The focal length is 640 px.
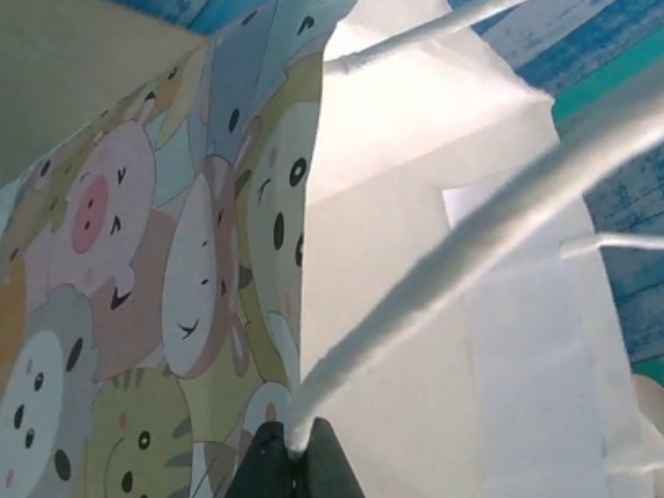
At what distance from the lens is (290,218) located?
11.9cm

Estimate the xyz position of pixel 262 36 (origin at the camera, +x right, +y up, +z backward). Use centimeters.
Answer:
(-1.7, 5.2, -15.2)

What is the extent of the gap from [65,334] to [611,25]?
28.28 inches

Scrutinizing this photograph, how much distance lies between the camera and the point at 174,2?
56.0 centimetres

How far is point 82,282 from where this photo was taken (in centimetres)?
18.8

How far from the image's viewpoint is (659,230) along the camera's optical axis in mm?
810

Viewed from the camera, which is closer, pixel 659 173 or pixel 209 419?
pixel 209 419

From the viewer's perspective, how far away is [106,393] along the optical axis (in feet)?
0.519

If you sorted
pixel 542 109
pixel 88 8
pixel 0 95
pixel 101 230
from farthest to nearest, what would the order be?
1. pixel 88 8
2. pixel 0 95
3. pixel 542 109
4. pixel 101 230

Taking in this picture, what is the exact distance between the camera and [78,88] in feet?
1.514

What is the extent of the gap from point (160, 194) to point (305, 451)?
107 mm

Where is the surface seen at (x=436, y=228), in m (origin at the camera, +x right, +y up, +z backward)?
(0.044, 0.009, -0.270)

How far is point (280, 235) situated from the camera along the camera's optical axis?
4.74 inches

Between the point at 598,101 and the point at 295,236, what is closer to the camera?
the point at 295,236

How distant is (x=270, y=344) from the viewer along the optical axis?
0.114 metres

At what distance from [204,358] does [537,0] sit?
2.122 ft

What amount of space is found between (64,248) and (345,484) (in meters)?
0.164

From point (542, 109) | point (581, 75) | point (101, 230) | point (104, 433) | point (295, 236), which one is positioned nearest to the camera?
point (295, 236)

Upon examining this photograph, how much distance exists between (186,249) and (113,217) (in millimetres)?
47

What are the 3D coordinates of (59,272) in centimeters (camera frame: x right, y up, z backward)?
(-8.9, -0.8, -20.2)

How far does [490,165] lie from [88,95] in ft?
1.087

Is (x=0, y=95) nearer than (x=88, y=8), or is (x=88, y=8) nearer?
(x=0, y=95)

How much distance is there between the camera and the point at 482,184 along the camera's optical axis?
0.262m
